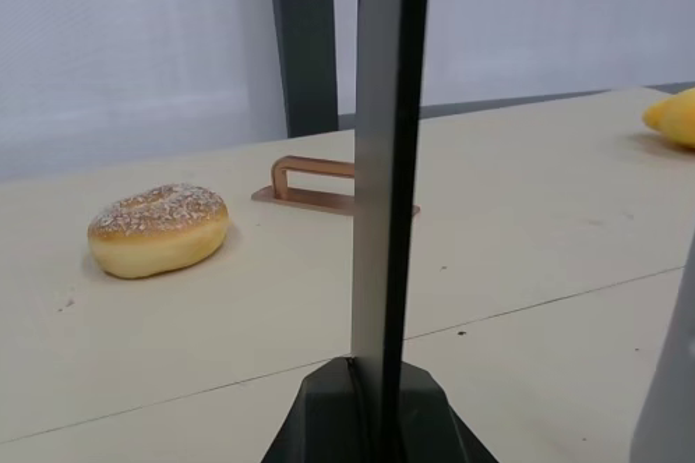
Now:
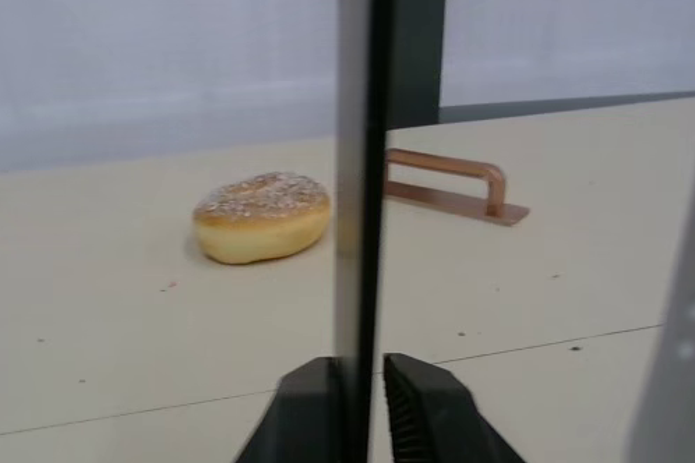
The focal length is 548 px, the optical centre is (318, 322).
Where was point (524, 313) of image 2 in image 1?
[416, 304]
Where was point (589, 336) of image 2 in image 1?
[475, 320]
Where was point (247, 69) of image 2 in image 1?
[142, 83]
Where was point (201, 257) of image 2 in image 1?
[99, 273]
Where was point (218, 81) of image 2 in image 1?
[113, 97]
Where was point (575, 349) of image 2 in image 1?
[462, 333]
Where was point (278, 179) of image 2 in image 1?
[174, 191]
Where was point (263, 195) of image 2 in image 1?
[158, 208]
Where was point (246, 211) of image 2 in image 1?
[141, 224]
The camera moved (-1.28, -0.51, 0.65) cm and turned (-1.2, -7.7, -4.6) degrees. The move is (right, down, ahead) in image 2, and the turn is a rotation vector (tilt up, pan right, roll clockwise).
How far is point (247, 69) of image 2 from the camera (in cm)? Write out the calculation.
Same point in image 1: (142, 83)
Lens distortion: small
Corrected for the turn = (142, 83) rotated by (1.2, 7.7, 4.6) degrees = (238, 67)
Disparity in x = 238 - 247 = -9 px, too small to triangulate
Depth by eye ≈ 69.0 cm
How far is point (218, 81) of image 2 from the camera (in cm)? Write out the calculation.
Same point in image 1: (113, 97)
Lens distortion: small
Corrected for the turn = (113, 97) rotated by (1.2, 7.7, 4.6) degrees = (210, 80)
Disparity in x = 210 - 218 = -8 px, too small to triangulate
Depth by eye ≈ 69.0 cm
